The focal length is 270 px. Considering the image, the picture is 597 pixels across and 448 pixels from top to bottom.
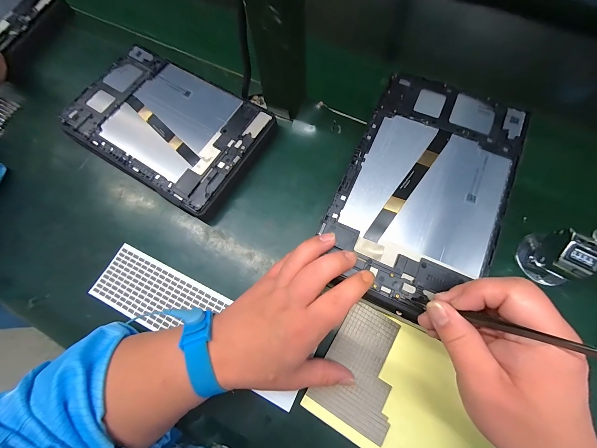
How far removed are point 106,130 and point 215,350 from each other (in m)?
0.305

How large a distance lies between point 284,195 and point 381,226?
0.126m

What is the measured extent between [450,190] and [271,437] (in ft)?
0.952

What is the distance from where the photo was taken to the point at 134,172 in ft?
1.027

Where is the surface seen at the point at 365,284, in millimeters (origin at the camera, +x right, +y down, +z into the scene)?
(56, 50, 225)

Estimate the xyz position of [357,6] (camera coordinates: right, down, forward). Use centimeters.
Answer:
(18.4, -67.9, 83.9)

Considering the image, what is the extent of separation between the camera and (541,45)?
0.751 meters

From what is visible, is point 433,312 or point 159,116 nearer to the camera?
point 433,312

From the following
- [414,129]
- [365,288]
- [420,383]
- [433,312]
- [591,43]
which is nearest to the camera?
[433,312]

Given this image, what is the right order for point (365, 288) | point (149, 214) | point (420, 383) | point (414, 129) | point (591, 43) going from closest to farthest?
point (365, 288), point (420, 383), point (414, 129), point (149, 214), point (591, 43)

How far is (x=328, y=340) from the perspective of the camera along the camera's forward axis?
268 millimetres

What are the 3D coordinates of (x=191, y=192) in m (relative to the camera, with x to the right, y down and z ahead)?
(-0.119, -0.035, 0.300)

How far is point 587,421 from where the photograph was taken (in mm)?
151

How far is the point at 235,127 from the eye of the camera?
1.060 ft

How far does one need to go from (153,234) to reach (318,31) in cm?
86.3

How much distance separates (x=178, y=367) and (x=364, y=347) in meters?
0.171

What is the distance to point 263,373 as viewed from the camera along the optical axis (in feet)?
0.681

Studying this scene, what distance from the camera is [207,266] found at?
30.1 cm

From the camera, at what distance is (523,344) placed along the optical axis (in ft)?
0.505

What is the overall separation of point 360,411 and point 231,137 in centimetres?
31.8

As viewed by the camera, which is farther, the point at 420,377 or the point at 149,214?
the point at 149,214

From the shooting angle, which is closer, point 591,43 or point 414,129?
point 414,129

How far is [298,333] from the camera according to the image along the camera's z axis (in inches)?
8.28
